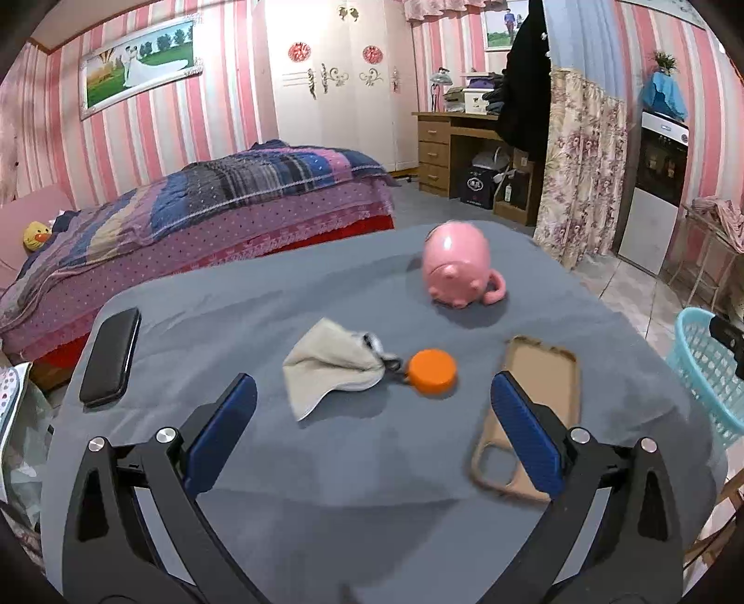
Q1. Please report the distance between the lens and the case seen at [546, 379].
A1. 207 millimeters

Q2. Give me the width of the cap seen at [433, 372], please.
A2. 44 millimeters

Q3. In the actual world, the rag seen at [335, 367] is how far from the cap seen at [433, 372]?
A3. 78 millimeters

